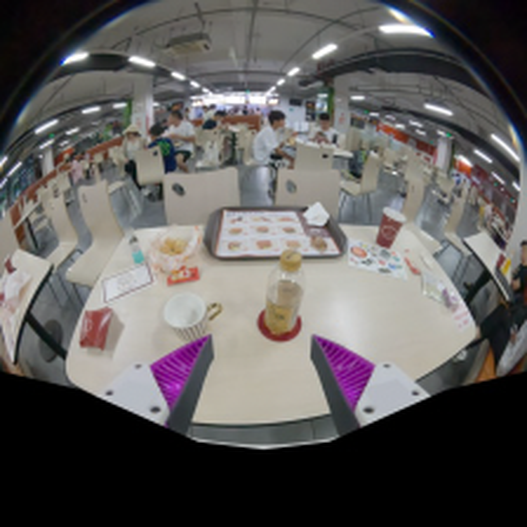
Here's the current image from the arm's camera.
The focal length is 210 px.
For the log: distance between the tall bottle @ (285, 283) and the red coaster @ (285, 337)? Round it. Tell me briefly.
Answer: ~0.15 metres
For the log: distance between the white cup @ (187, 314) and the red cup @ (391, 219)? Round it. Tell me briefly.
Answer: ~0.64 metres
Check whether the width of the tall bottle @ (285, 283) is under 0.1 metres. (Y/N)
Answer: Y
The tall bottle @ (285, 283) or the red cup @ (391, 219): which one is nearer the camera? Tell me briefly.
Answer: Should be the tall bottle.
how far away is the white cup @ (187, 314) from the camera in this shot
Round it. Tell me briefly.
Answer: Looks like 0.39 metres.
